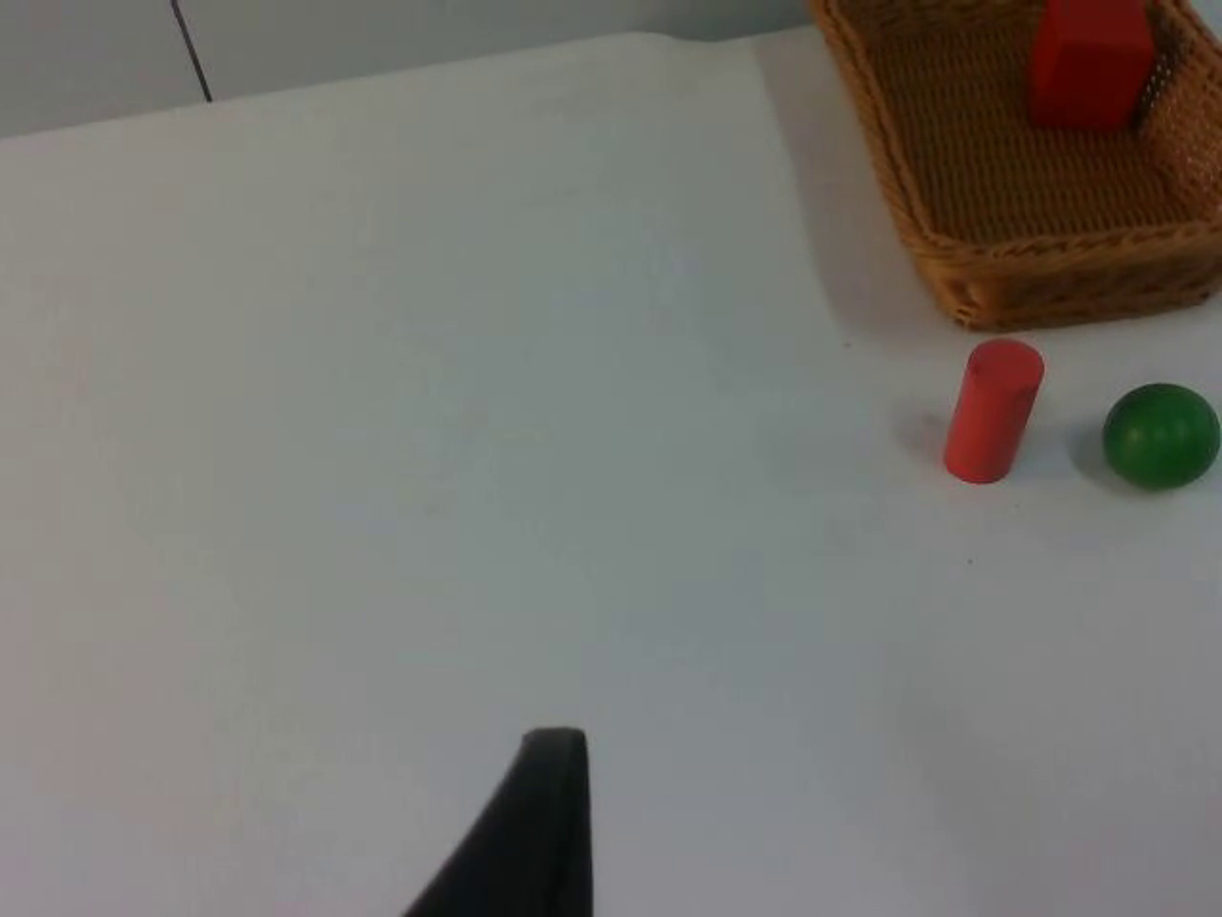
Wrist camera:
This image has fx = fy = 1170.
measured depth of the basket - 53.4 centimetres
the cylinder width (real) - 2.8 centimetres
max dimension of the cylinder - 6.5 centimetres
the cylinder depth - 47.3 centimetres
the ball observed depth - 48.3 centimetres
